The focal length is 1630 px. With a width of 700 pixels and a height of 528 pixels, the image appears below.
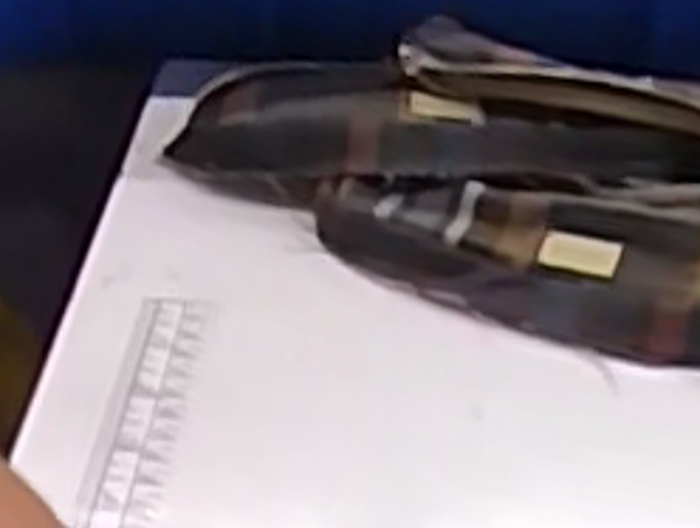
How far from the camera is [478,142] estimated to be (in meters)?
0.567

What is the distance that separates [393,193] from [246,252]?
5.4 centimetres

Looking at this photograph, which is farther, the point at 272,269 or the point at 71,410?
the point at 272,269

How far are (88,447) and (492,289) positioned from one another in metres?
0.142

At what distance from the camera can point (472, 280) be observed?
0.532m

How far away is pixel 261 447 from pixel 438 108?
0.163 m

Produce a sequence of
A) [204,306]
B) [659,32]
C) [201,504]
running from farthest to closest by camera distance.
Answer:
[659,32] → [204,306] → [201,504]

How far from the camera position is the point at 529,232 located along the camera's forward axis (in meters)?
0.544

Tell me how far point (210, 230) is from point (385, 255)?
0.215 ft

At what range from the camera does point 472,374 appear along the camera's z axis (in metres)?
0.502

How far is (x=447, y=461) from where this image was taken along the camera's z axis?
1.567 ft

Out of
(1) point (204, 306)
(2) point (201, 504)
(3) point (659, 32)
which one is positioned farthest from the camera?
(3) point (659, 32)

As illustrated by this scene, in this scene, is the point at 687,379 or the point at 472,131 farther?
the point at 472,131

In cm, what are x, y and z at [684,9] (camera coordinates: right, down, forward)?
(13.0, -9.9, 64.1)

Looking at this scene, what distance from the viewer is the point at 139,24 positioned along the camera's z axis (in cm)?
65.3

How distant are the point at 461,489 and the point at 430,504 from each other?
0.010m

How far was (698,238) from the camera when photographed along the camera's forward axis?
0.530 metres

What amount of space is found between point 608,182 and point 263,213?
119 millimetres

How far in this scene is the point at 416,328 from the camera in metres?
0.518

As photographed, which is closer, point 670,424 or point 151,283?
point 670,424

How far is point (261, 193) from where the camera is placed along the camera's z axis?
574mm

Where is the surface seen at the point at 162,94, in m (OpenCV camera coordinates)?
(-0.075, -0.067, 0.646)

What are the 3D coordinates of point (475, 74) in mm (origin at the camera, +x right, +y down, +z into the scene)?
(45, -67, 584)
